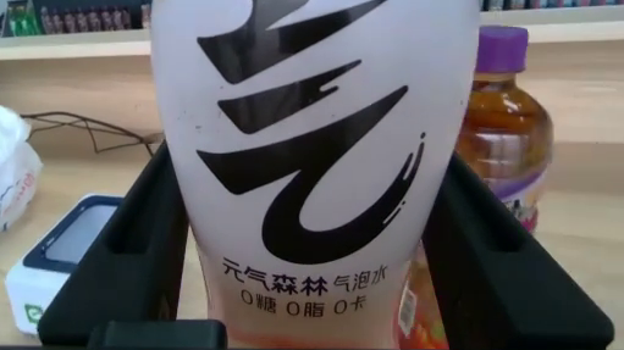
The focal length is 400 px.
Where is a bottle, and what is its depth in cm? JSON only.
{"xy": [310, 172], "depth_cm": 7.3}
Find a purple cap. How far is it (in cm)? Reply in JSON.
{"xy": [502, 39], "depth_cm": 17.4}
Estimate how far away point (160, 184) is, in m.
0.098
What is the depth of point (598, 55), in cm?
48.2
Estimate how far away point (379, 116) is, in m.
0.070
